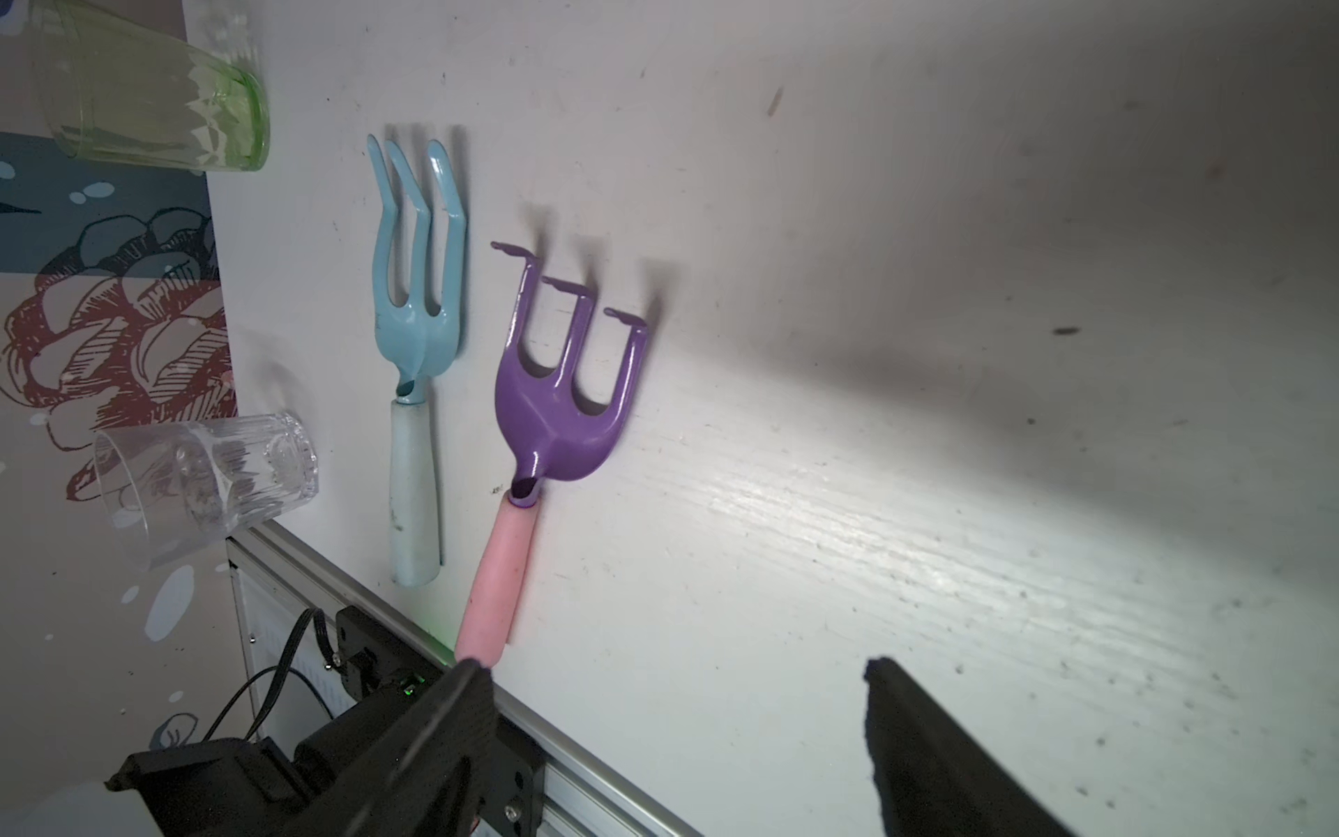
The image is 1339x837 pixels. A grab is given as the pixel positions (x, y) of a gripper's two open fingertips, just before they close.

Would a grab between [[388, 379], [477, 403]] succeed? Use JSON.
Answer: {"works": true}

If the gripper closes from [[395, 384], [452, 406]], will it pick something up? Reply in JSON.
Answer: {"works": true}

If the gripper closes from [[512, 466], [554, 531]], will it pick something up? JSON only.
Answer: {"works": true}

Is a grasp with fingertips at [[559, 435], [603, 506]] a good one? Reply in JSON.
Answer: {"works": false, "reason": "finger_hits_object"}

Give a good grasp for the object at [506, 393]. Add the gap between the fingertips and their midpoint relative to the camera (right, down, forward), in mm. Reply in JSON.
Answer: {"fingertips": [[504, 476], [559, 513]], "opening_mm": 37, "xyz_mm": [-65, 36, 226]}

